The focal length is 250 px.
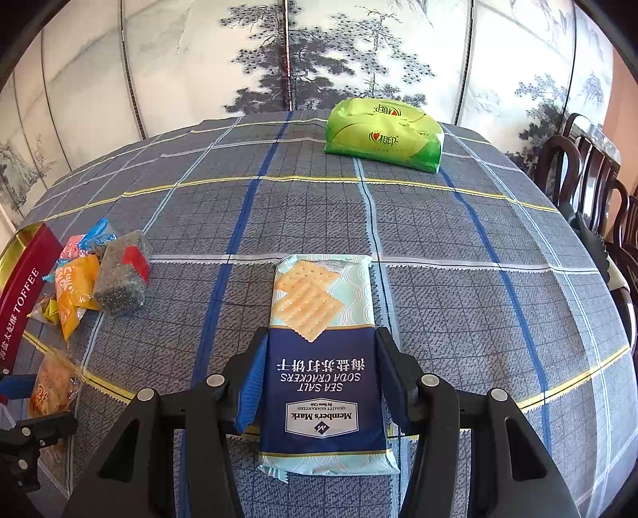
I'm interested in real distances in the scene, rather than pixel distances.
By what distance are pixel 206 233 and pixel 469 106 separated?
2.583 feet

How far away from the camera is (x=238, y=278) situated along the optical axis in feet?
0.501

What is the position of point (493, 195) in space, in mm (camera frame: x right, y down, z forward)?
(205, -88, 227)

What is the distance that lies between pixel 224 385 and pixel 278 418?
0.105ft

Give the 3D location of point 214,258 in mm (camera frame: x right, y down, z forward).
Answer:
(-76, -8, 164)

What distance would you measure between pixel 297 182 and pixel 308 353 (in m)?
0.172

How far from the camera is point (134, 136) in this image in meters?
0.543

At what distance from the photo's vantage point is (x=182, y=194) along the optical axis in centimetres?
22.4

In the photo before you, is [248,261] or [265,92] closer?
[248,261]

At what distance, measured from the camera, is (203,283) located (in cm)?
15.0

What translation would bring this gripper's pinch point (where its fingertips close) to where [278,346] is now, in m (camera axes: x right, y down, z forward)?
(-0.021, -0.001, -0.020)

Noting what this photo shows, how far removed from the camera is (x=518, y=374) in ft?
0.337

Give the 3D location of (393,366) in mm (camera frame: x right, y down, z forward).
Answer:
(28, 37, 86)

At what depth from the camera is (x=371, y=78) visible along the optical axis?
1.548 feet

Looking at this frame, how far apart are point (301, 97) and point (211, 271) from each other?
21.90 inches

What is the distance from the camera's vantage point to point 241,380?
0.078 m

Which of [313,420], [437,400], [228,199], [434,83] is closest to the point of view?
[437,400]

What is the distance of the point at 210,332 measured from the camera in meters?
0.128

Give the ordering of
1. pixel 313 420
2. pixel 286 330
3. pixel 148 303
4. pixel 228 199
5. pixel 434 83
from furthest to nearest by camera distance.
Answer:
pixel 434 83
pixel 228 199
pixel 148 303
pixel 286 330
pixel 313 420

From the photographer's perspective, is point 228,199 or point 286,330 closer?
point 286,330

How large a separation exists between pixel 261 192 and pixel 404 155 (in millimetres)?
156

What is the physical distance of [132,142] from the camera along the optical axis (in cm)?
55.5

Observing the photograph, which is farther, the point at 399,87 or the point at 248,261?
the point at 399,87

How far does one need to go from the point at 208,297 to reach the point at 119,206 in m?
0.221

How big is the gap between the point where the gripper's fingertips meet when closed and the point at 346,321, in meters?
0.021

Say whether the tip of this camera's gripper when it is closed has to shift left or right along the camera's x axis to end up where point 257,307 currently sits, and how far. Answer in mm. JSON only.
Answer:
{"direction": "left", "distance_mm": 38}

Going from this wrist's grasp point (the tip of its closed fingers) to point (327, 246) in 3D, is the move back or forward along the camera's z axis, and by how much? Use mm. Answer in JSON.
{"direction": "forward", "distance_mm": 41}
